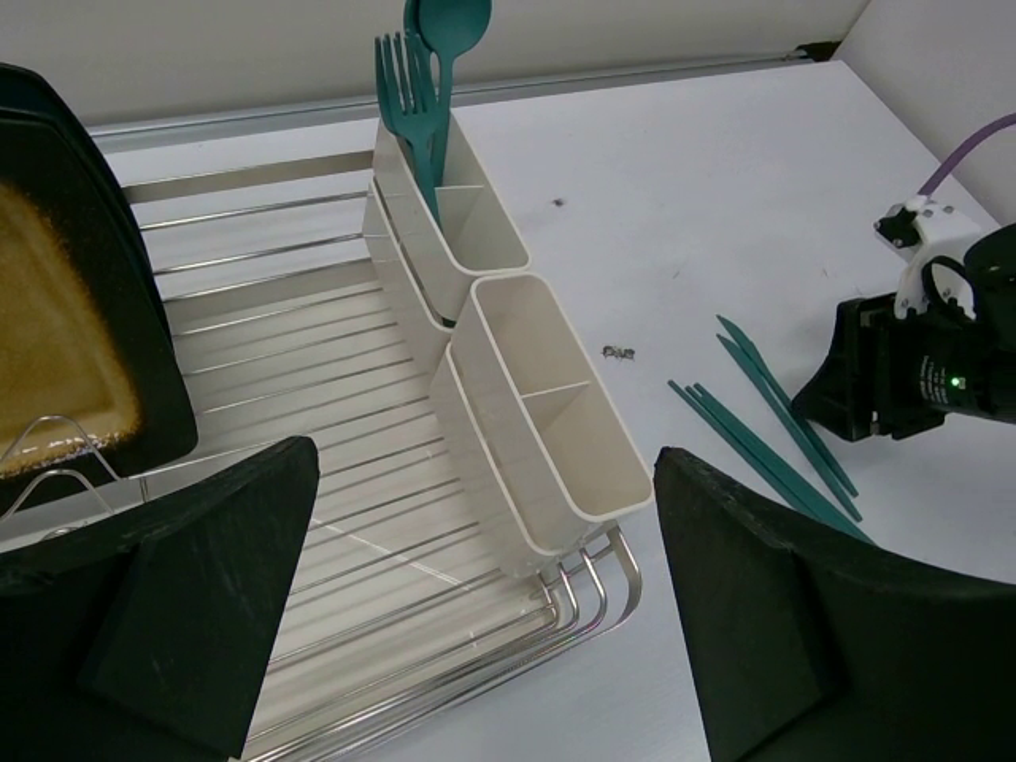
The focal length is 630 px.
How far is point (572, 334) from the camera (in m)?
0.299
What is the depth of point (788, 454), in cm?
50.7
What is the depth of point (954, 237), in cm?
38.2
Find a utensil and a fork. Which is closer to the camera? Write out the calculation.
Utensil: at (446, 27), depth: about 33.3 cm
Fork: at (407, 99), depth: about 29.6 cm
Compare the depths: 29.6 < 33.3
Closer: fork
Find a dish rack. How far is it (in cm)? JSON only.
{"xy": [407, 623], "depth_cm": 36.7}
